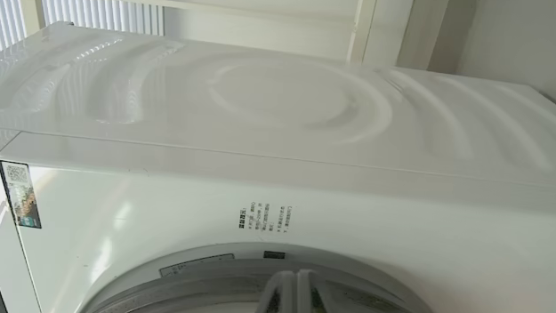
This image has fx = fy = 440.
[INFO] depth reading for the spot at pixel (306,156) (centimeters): 44.6
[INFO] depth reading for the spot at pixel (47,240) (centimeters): 42.5
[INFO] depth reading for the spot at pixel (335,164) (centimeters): 43.6
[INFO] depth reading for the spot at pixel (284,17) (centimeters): 126.5
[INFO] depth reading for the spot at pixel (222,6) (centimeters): 126.2
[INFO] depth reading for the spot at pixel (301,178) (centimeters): 40.8
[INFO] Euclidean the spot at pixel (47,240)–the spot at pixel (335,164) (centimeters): 29.6
